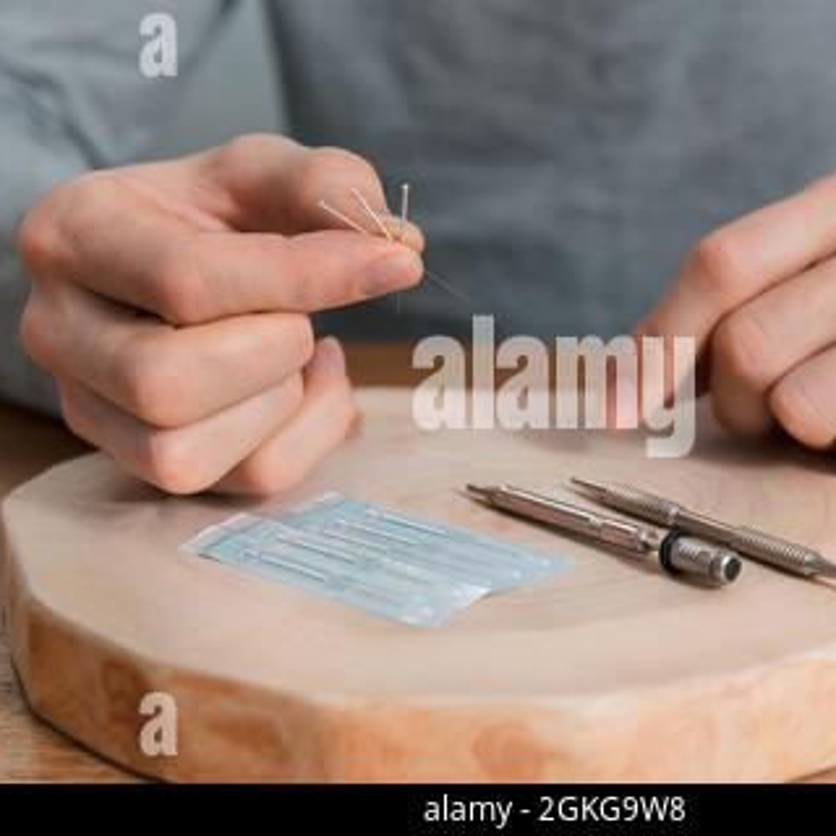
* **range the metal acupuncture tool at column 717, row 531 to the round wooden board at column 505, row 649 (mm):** 83
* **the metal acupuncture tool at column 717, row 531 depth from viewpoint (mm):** 612
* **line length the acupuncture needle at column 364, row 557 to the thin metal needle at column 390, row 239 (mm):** 83
